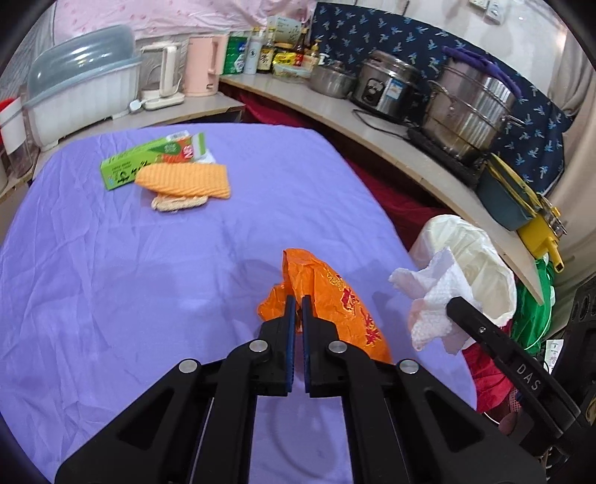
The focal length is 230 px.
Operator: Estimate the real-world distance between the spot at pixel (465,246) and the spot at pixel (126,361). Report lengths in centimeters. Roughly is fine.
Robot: 60 centimeters.
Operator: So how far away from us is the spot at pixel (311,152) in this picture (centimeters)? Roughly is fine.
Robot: 45 centimeters.
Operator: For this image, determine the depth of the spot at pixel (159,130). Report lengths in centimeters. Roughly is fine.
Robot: 37 centimeters.
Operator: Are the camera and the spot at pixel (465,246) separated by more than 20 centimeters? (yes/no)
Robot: Yes.
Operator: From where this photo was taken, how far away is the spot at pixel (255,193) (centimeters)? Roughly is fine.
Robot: 32 centimeters.
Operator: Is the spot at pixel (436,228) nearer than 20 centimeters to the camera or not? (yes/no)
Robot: No.
